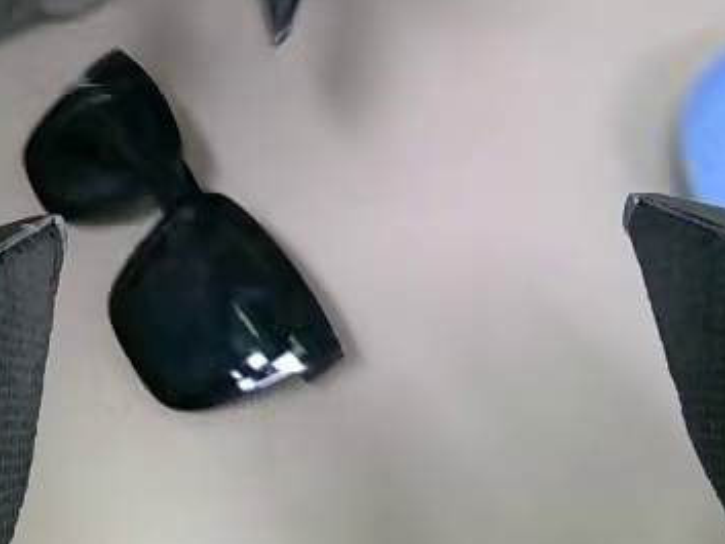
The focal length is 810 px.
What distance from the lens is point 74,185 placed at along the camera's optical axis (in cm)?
25.9

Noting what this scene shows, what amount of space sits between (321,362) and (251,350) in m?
0.021

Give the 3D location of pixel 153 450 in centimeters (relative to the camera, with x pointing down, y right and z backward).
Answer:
(4.9, -5.8, -22.4)

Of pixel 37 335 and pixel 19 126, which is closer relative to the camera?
pixel 37 335

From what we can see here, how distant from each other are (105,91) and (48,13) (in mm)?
85

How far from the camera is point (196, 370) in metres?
0.230

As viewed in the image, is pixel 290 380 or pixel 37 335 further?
pixel 290 380

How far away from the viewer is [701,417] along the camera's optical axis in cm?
9.2

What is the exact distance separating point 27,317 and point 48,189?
7.50 inches

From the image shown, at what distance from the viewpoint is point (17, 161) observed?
278 millimetres

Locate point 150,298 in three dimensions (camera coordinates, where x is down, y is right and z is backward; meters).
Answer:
(0.008, -0.063, -0.239)

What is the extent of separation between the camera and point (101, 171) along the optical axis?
26.0 cm

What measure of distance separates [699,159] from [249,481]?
0.206m

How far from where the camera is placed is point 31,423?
86mm

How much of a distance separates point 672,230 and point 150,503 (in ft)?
0.536

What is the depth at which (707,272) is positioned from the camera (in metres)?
0.089

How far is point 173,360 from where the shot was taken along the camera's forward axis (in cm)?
23.2

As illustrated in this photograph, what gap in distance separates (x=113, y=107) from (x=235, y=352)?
3.94 inches

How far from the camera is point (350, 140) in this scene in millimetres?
305

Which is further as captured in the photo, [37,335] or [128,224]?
[128,224]

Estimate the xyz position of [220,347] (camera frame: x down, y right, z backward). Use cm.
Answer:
(2.2, -4.1, -23.2)
